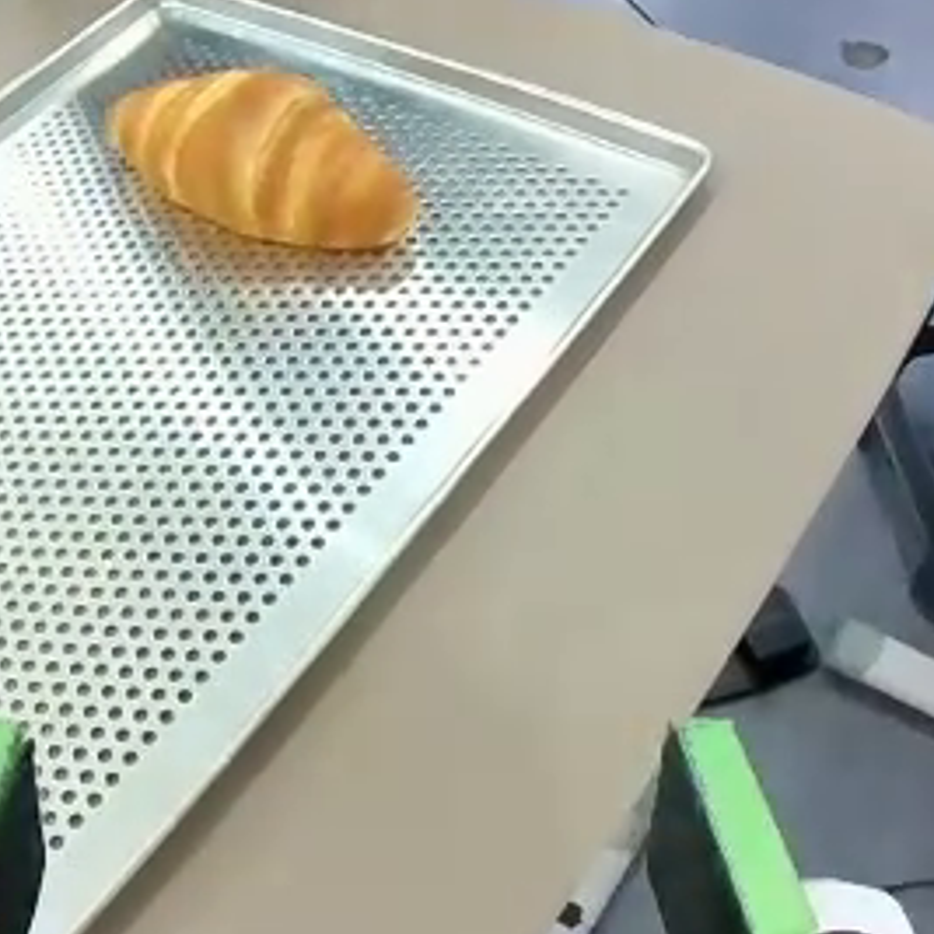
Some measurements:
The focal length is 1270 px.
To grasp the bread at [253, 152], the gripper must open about 6.7cm.
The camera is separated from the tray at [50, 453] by 43.6cm.
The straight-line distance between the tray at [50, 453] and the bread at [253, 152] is 13.4cm.
